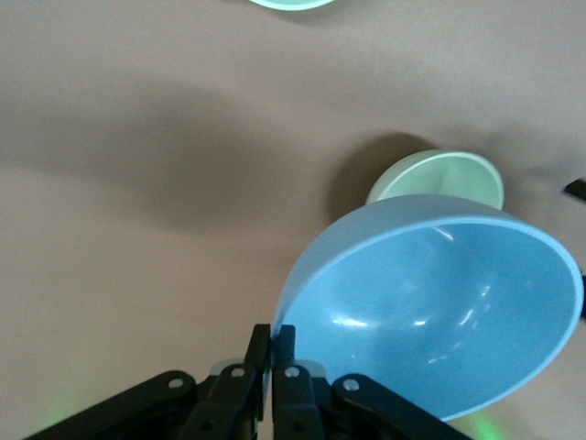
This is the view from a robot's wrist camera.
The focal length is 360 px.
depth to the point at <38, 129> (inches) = 11.1
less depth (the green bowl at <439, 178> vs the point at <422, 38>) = point at <422, 38>
